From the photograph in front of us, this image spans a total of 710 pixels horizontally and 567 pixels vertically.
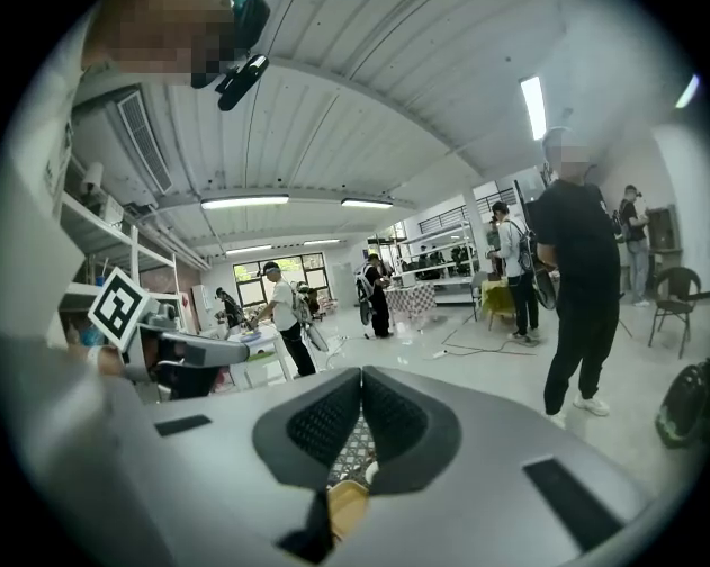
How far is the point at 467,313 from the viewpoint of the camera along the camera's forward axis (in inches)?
113.33

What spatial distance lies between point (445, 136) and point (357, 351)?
3.406 m

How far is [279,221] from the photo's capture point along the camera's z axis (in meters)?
3.526

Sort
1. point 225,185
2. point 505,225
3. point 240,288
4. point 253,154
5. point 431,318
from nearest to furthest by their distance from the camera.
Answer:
1. point 505,225
2. point 253,154
3. point 225,185
4. point 431,318
5. point 240,288

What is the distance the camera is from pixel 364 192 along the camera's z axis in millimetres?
3165

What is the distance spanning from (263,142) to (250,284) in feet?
12.272

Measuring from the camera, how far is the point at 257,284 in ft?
14.256

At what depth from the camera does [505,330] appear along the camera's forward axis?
1808 millimetres

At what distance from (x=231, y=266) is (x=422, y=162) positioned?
5.218 metres

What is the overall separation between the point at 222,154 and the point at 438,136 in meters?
2.678

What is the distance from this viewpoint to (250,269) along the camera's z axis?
4.275 meters

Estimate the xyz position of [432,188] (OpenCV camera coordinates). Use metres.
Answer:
(1.723, -2.121, 3.283)

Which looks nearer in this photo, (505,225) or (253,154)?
(505,225)

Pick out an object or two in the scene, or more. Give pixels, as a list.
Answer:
- container (345, 504)

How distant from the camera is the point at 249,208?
8.862 feet

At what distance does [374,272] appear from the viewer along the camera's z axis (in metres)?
2.586

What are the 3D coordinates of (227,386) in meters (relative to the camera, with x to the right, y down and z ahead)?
(-1.794, 1.452, 1.865)

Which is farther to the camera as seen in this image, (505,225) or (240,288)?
(240,288)
